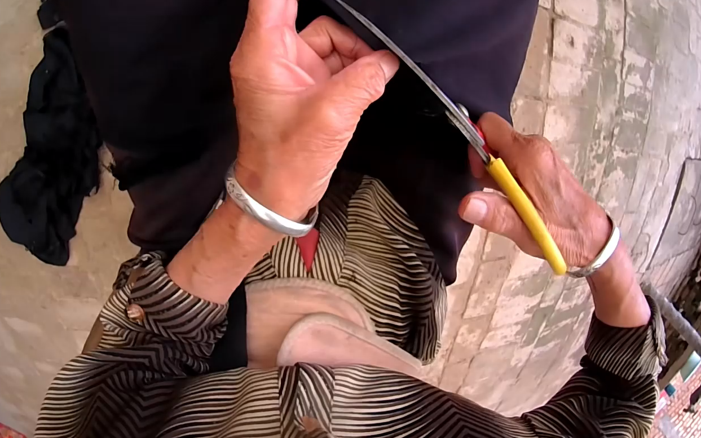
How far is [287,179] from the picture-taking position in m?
0.158

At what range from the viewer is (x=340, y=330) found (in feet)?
0.916

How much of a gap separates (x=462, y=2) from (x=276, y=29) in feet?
0.386

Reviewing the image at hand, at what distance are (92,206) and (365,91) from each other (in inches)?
32.19

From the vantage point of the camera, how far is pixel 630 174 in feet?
3.241

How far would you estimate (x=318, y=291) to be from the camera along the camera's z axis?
28.1cm

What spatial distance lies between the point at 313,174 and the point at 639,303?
10.67 inches

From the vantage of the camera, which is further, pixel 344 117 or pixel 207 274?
pixel 207 274

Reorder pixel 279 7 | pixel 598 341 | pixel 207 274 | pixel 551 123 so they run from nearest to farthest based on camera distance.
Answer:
1. pixel 279 7
2. pixel 207 274
3. pixel 598 341
4. pixel 551 123

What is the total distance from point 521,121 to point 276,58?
32.09 inches

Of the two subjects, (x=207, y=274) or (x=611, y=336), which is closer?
(x=207, y=274)

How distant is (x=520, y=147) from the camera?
200 millimetres

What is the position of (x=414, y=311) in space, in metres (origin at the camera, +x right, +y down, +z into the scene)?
(0.061, 0.087, 0.314)

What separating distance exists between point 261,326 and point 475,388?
58.59 inches

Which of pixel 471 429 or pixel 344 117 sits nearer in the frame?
pixel 344 117

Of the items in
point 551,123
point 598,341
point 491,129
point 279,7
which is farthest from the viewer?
point 551,123

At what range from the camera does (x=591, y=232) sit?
18.6 cm

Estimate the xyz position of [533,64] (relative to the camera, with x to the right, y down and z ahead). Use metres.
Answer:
(0.470, -0.385, 0.725)

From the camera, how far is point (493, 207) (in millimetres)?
177

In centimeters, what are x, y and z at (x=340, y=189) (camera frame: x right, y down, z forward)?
(-1.1, -3.0, 35.7)

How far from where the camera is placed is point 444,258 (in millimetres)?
354

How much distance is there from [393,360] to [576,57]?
36.21 inches

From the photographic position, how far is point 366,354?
28.5cm
